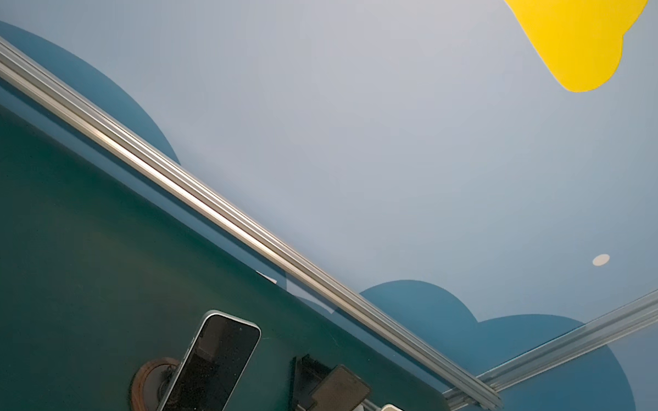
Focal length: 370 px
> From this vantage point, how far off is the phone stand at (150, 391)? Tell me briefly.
Depth: 34.7 centimeters.
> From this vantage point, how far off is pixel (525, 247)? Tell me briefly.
Depth: 69.3 centimeters.
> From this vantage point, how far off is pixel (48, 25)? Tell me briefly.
Depth: 41.1 centimeters.
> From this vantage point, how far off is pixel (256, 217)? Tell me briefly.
Depth: 59.1 centimeters.
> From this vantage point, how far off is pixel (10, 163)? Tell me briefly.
Depth: 39.0 centimeters.
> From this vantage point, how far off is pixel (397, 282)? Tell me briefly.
Depth: 70.3 centimeters.
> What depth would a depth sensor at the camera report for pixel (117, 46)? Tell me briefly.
43.6 centimeters, roughly.
